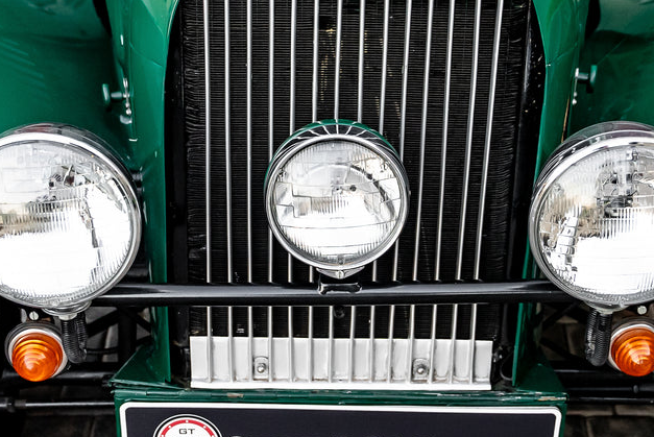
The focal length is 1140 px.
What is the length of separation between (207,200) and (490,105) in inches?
23.7

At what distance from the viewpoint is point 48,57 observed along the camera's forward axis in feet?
8.79

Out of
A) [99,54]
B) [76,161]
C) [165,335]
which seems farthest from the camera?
[99,54]

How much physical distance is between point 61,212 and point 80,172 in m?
0.08

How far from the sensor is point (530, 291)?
7.03ft

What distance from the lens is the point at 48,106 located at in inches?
98.9

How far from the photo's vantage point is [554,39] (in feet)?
7.22

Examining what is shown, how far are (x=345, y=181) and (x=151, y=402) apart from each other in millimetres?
669

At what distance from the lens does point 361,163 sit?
202 centimetres

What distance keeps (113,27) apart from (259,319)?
2.87 ft

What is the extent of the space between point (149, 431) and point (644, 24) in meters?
1.58

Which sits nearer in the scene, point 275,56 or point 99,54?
point 275,56

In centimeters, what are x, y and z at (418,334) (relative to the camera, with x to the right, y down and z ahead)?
(20, 25, 244)

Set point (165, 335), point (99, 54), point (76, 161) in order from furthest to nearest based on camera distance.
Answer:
1. point (99, 54)
2. point (165, 335)
3. point (76, 161)

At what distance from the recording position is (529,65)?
221 centimetres

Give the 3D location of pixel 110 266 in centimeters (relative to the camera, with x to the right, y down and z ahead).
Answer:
(-39, 9, 207)

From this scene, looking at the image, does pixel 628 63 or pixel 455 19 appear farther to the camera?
pixel 628 63

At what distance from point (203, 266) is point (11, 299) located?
17.5 inches

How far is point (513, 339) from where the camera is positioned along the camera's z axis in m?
2.44

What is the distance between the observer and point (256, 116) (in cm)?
225

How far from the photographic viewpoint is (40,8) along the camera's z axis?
3036mm

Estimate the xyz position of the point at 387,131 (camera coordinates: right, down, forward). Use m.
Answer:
(0.12, -0.17, 2.25)
